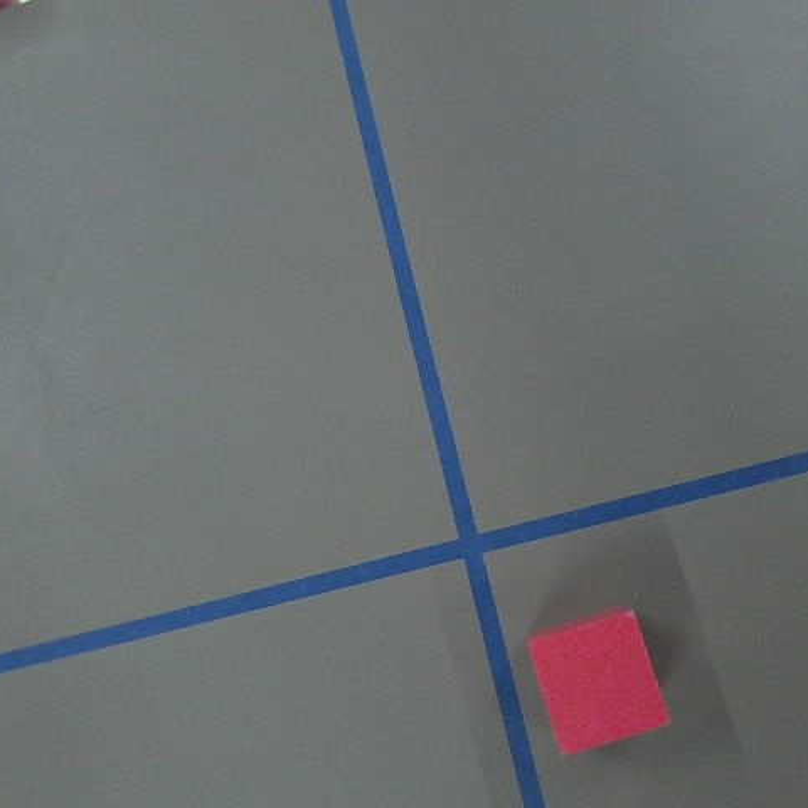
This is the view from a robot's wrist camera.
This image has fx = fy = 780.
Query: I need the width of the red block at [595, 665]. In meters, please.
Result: 0.048
